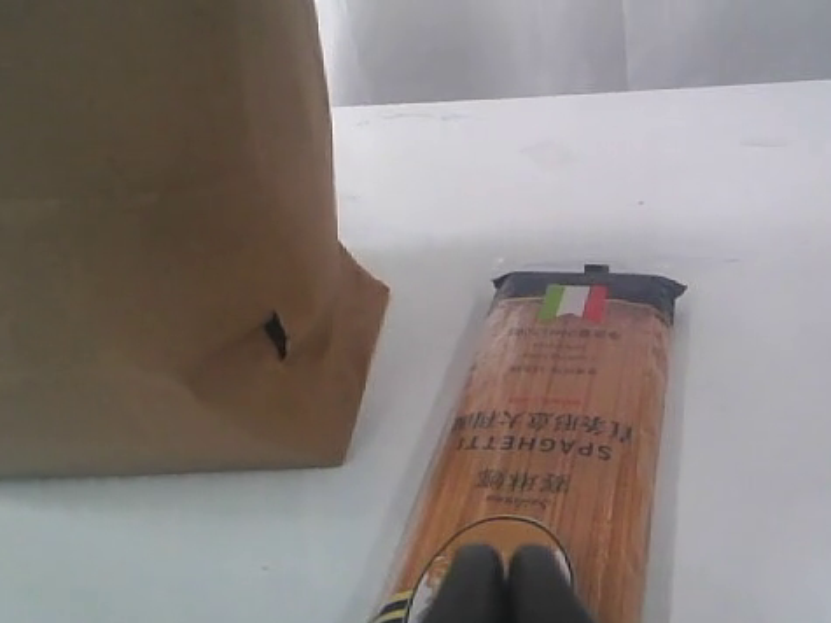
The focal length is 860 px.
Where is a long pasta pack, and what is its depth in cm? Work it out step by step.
Pixel: (546, 459)
Edge pixels: (429, 474), (646, 558)
Apparent size = √((646 − 429)² + (558 − 474)²) = 233 px
Physical size ≈ 8.8 cm
Depth = focal length × physical size / apparent size = 860 × 8.8 / 233 = 32.5 cm
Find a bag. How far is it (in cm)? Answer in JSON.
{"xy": [153, 305], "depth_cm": 30.9}
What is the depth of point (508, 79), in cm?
78.3
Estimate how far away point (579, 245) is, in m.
0.497
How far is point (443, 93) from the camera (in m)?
0.800
